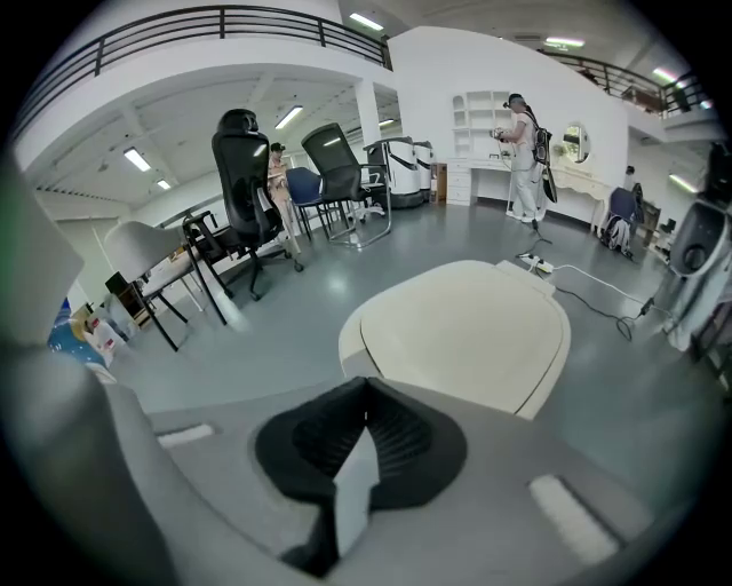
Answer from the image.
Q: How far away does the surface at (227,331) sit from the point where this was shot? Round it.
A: 0.9 m
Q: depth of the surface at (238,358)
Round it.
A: 0.7 m
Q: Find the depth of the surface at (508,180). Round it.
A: 2.2 m
